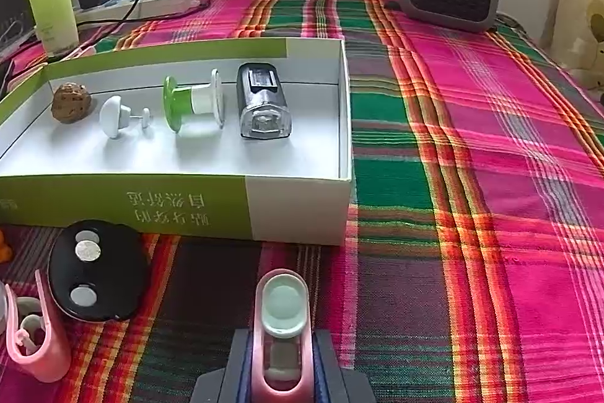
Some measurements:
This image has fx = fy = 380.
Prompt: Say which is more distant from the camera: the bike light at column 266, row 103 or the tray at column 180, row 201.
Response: The bike light is further.

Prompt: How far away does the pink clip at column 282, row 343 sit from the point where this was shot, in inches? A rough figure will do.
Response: Looks like 5 inches.

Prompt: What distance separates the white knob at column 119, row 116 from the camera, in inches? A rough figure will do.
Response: 8 inches, roughly.

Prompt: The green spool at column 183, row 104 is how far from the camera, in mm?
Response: 202 millimetres.

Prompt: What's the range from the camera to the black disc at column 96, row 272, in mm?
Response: About 135 millimetres from the camera.

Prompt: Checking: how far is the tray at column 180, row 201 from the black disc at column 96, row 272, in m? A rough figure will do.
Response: Roughly 0.04 metres in a straight line.

